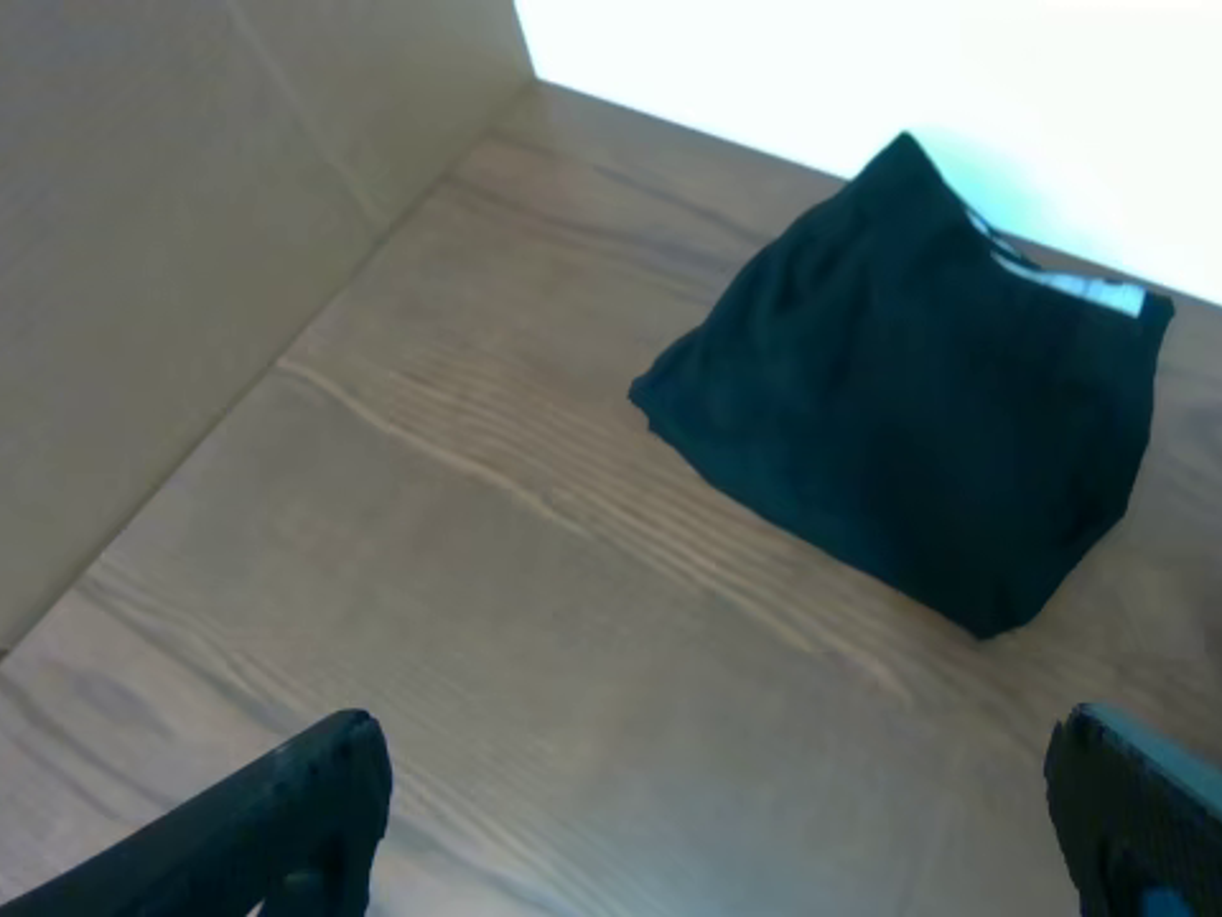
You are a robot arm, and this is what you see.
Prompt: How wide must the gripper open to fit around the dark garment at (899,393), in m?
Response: 0.283 meters

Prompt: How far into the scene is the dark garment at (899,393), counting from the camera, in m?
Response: 0.526 meters

